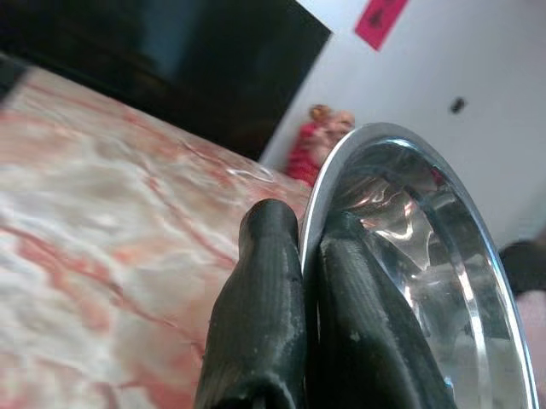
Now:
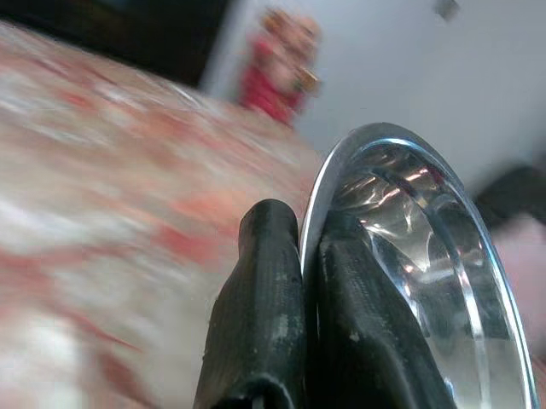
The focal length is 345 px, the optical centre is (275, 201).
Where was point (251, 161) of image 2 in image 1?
hidden
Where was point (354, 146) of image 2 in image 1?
on the gripper
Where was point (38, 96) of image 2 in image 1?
[199, 172]
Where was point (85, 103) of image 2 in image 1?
[220, 177]
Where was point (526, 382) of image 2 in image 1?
moved
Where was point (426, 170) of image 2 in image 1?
on the gripper
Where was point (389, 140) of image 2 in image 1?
on the gripper
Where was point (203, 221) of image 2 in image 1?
hidden
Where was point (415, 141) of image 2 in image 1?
on the gripper
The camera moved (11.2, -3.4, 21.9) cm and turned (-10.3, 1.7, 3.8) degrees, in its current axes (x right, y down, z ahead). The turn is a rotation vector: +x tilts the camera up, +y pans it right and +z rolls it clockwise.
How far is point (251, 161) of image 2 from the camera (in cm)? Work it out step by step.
Same point in image 1: hidden, so can't triangulate
Estimated depth ≈ 56.1 cm
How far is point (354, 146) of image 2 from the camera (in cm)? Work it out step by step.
Same point in image 1: it moves with the camera, so can't triangulate
Estimated depth ≈ 10.8 cm
